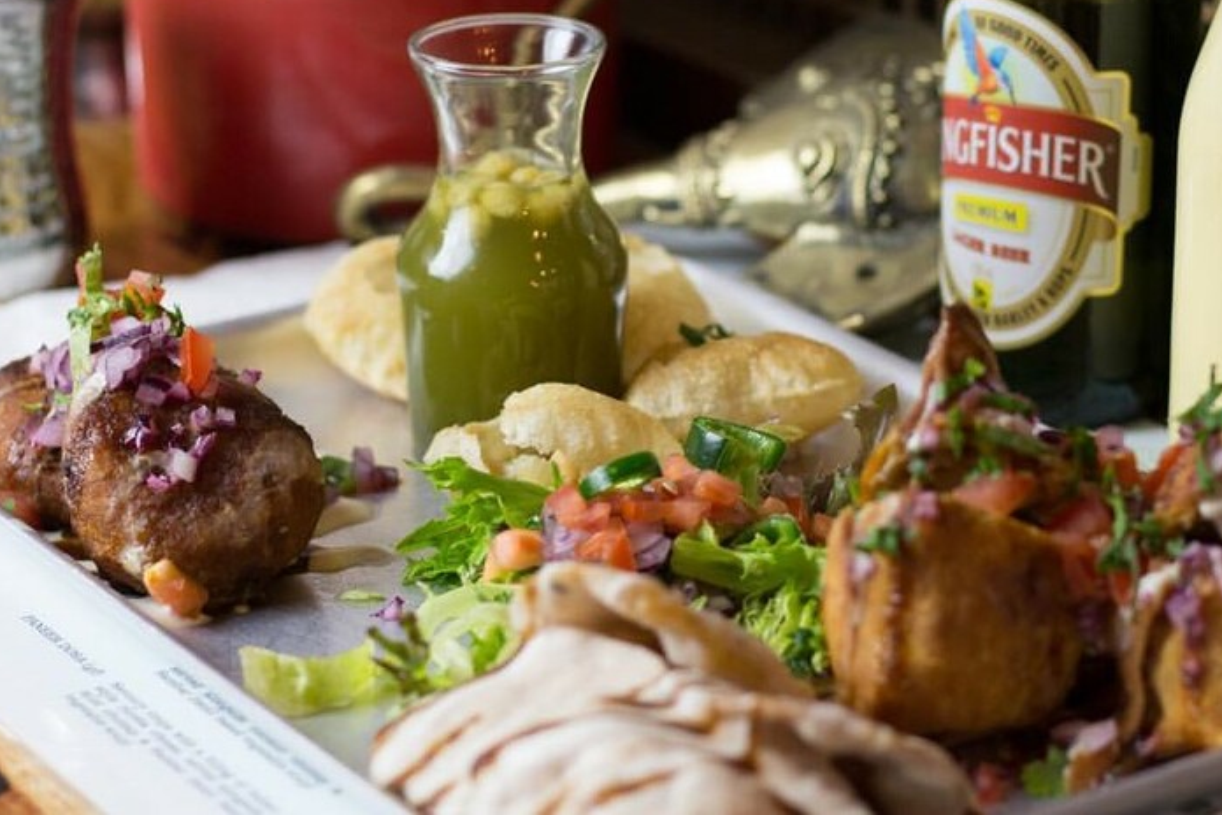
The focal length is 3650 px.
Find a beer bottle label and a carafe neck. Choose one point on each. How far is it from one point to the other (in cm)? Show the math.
Beer bottle label: at (1031, 171), depth: about 83.5 cm
Carafe neck: at (510, 86), depth: about 80.8 cm
Difference in the image plane: about 11.9 cm
Depth difference = 83.5 - 80.8 = 2.7 cm
Total distance = sqrt(difference in the image plane^2 + depth difference^2) = sqrt(11.9^2 + 2.7^2) = 12.2 cm
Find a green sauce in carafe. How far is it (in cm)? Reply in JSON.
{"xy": [506, 290], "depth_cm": 82.2}
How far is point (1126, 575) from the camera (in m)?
0.679
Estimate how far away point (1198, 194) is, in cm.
78.4
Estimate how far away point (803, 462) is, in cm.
81.1
